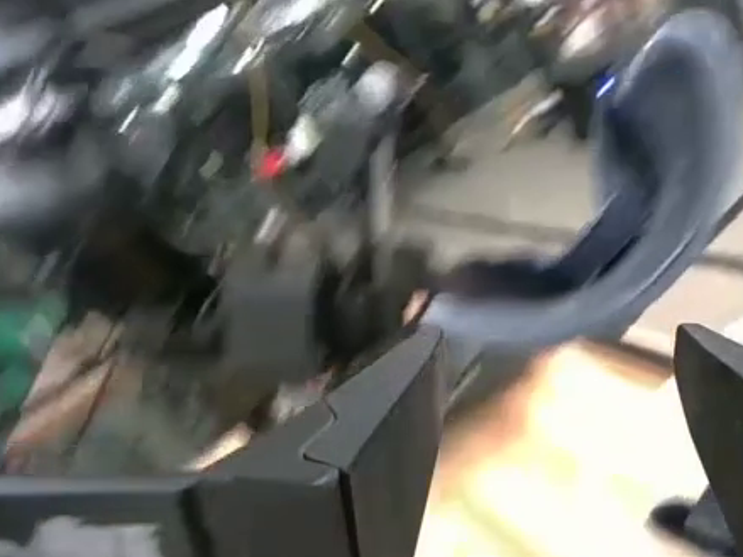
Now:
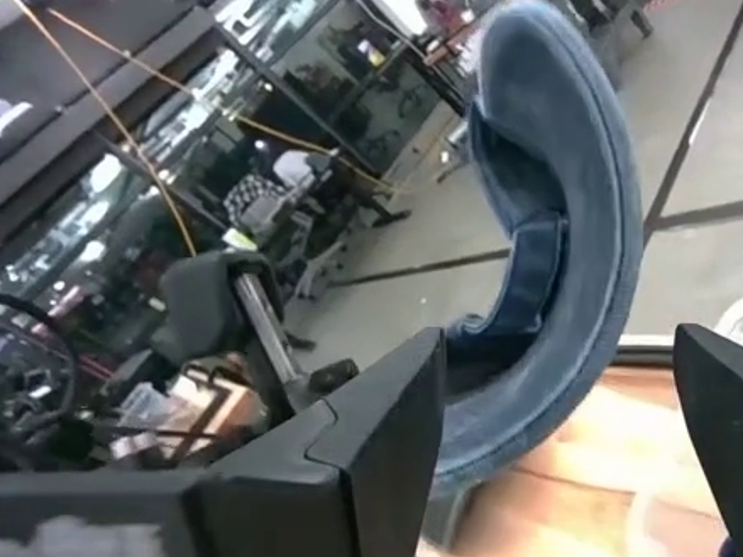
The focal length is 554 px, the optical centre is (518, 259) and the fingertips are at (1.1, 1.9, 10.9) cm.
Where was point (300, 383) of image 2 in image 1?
[386, 249]
